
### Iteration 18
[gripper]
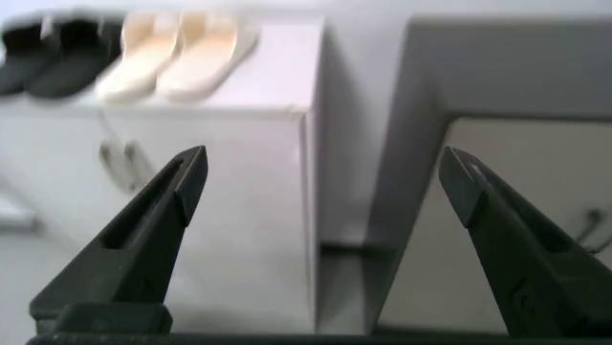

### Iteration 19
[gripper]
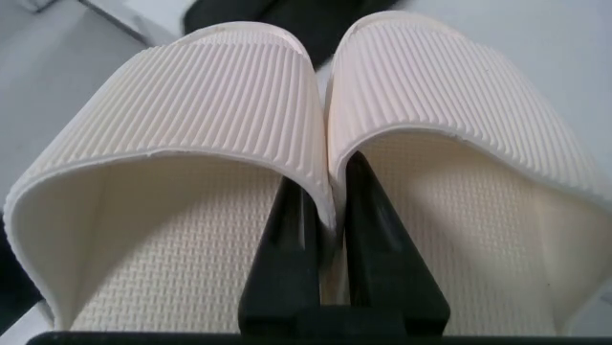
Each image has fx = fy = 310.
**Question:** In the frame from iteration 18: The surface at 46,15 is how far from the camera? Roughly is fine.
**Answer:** 500 mm

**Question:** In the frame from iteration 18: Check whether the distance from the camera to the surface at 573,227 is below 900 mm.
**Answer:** Yes

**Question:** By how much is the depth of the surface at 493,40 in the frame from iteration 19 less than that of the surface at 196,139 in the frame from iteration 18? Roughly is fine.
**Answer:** 76 mm

